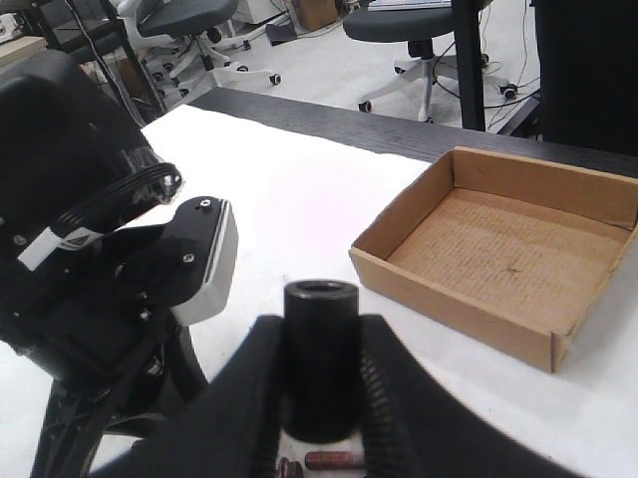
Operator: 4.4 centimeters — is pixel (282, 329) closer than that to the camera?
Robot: no
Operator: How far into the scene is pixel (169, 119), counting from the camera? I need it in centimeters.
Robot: 77.9
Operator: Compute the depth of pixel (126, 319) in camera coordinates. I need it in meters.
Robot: 0.225
